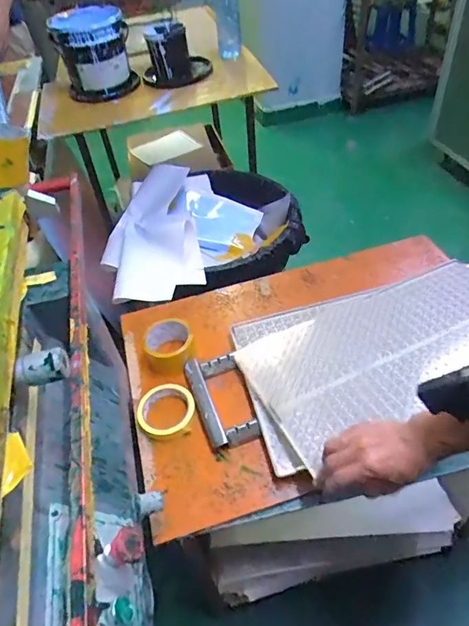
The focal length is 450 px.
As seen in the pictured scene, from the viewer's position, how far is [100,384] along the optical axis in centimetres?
66.3

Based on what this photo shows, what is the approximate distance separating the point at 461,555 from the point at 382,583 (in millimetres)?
191

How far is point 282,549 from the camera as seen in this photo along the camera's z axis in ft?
3.356

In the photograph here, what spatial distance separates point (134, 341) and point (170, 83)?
0.914 meters

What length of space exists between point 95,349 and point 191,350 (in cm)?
18.8

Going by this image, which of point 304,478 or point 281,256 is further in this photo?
point 281,256

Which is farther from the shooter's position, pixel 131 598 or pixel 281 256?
pixel 281 256

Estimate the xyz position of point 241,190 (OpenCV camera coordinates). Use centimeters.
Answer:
(2.3, -39.3, 143.3)

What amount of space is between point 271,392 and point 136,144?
1881mm

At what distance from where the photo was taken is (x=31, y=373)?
0.457 metres

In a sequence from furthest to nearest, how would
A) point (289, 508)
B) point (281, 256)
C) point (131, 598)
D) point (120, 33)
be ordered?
point (120, 33) → point (281, 256) → point (289, 508) → point (131, 598)

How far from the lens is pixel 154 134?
87.88 inches

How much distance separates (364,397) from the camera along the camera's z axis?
689 mm

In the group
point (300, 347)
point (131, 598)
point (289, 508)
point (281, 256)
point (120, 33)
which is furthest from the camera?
point (120, 33)

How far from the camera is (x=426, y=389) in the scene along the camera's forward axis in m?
0.479

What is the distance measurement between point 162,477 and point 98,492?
0.528ft

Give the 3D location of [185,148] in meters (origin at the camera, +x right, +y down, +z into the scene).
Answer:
(-0.246, -0.823, 2.225)

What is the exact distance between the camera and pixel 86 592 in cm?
29.3

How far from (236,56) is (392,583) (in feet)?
5.039

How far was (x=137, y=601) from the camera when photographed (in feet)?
1.602

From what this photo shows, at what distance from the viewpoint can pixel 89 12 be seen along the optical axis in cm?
132.2

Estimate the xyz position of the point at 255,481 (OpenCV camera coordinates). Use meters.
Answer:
(0.032, 0.254, 0.672)
